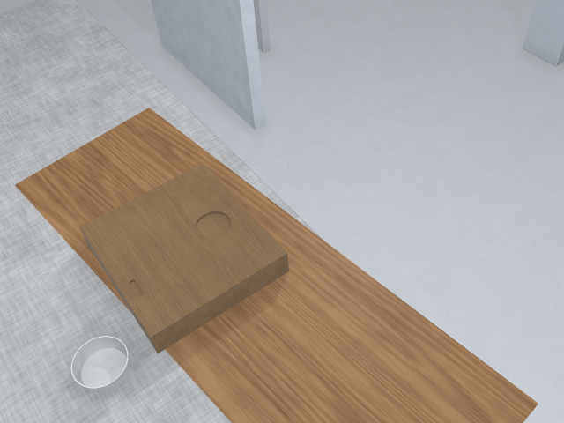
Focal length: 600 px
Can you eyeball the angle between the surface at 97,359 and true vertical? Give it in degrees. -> 90°.
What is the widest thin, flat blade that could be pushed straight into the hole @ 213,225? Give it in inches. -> 1.8 inches.
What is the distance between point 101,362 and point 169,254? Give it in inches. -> 5.6 inches.
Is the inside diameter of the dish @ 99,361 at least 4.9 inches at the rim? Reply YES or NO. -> NO.
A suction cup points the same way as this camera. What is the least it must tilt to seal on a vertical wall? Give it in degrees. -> 49°.
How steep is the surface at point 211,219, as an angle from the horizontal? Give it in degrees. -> 1°.
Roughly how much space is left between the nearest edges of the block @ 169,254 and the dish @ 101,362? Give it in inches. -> 1.0 inches.
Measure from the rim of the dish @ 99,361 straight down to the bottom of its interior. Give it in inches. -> 0.7 inches.
